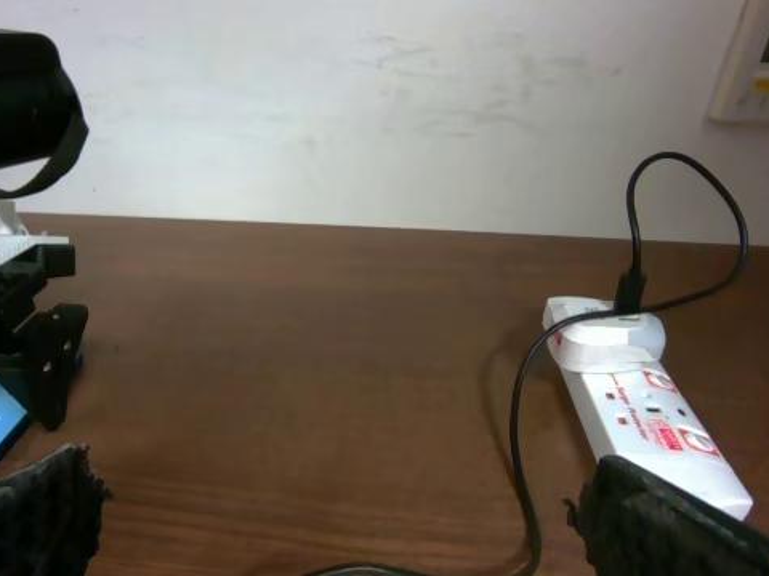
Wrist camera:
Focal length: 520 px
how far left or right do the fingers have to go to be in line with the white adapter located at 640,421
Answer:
right: 175 mm
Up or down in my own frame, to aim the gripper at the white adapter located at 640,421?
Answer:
down
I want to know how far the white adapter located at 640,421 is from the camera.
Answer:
307 mm
